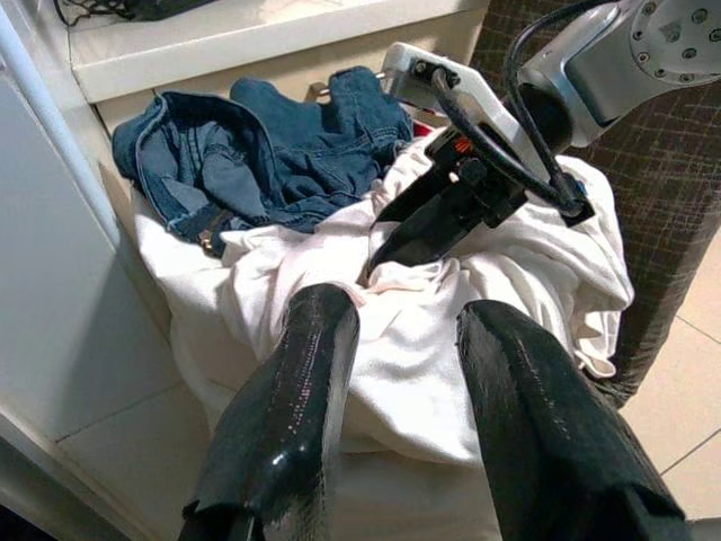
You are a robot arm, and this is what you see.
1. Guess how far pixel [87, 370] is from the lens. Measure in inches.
14.0 in.
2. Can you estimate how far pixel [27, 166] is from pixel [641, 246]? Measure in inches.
21.1 in.
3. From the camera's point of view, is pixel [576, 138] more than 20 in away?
No.
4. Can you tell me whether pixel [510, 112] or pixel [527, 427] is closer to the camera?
Pixel [527, 427].
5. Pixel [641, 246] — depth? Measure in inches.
18.9 in.
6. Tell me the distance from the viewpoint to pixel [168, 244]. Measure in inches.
11.8 in.
